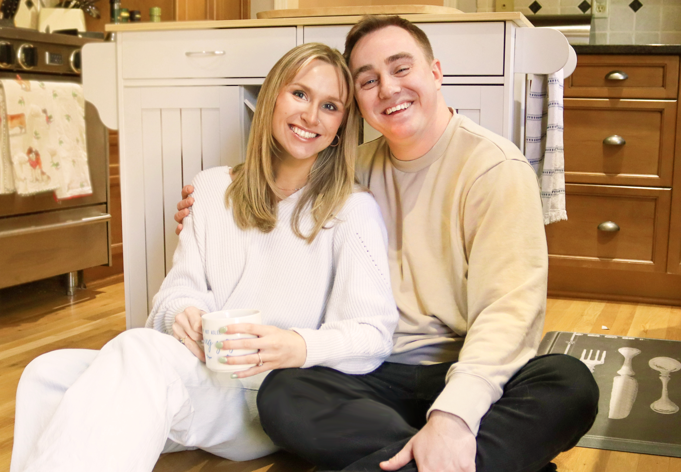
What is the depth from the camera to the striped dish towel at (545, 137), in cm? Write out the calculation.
Opposite edges: (542, 74), (547, 224)
Real size parallel to the image plane ≈ 35.8 cm
Size in pixels = sqrt((547 - 542)^2 + (224 - 74)^2) = 150 px
Focal length ≈ 650 px
Depth = focal length * real size / size in pixels = 650 * 35.8 / 150 = 155.1 cm
